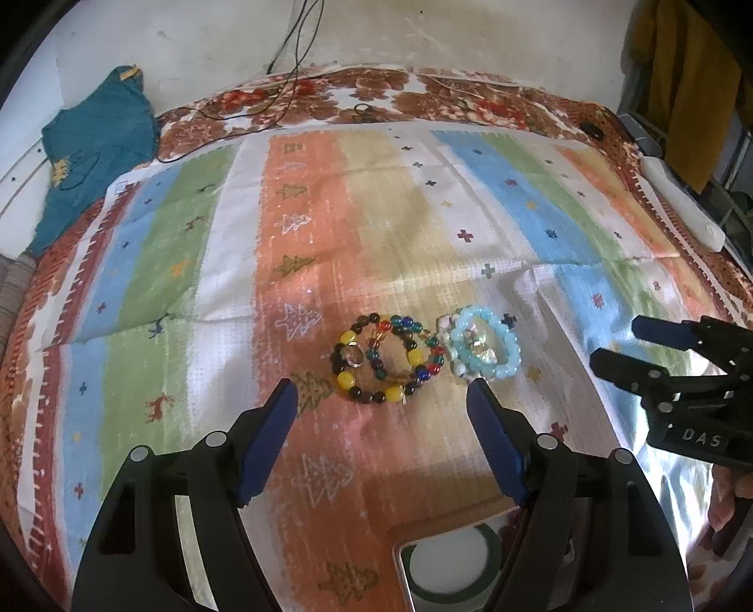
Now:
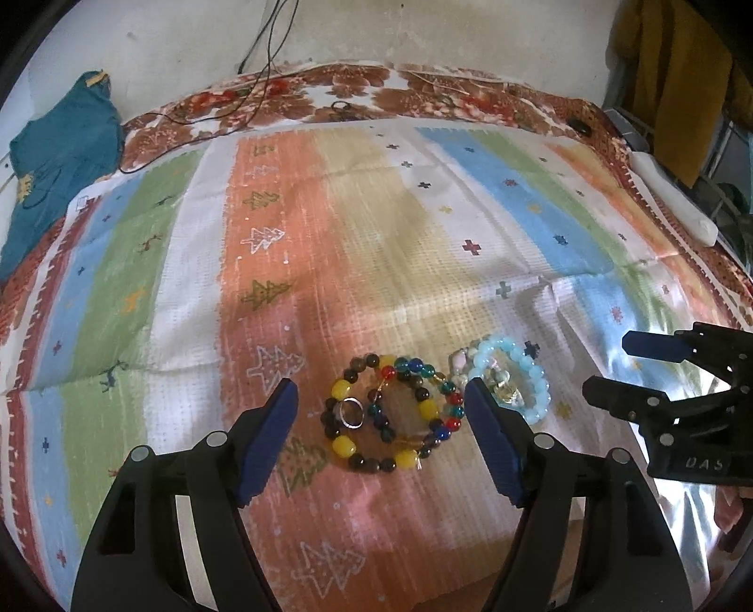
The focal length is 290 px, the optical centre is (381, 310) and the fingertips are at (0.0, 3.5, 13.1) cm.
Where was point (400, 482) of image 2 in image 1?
[387, 413]
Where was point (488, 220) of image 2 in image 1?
[484, 214]
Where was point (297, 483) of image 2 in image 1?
[306, 407]
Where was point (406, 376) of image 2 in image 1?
[399, 330]
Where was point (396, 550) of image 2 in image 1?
[380, 470]
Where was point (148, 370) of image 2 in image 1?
[193, 319]
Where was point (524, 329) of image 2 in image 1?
[504, 303]
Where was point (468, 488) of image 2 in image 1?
[444, 424]
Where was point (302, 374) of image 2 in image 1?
[318, 326]
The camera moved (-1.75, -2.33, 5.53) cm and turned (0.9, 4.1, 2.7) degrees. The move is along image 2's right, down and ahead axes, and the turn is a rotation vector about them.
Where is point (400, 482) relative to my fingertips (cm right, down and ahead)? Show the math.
In image 1: (387, 413)
Lens distortion: too large to triangulate
Depth by eye ≈ 15.2 cm
Right of the camera ≈ 1.1 cm
Down from the camera ≈ 10.4 cm
From the fingertips = (right, down, depth) − fingertips = (1.1, 10.4, 15.2) − (0.0, 3.5, 13.1) = (1.1, 6.9, 2.1) cm
Between the fingers? no
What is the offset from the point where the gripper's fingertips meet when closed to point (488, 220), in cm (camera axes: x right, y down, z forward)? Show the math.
In image 1: (484, 214)
Lens distortion: small
With the camera's turn undone = (484, 214) rotated by (-0.9, -4.1, -2.7) degrees = (456, 217)
Shift in x = 456 − 488 = -32 px
Pixels from centre = 456 − 381 = 75 px
Depth = (focal length × move right − pixels from centre × move ahead) ÷ shift = (290 × (-1.75) − 75 × 5.53) ÷ (-32) = (-507.5 − 414.75) ÷ (-32) = -922.25 ÷ (-32) = 28.8 cm
Right of the camera ≈ 11.6 cm
Down from the camera ≈ -9.7 cm
From the fingertips = (right, down, depth) − fingertips = (11.6, -9.7, 28.8) − (0.0, 3.5, 13.1) = (11.6, -13.2, 15.7) cm
Between the fingers? no
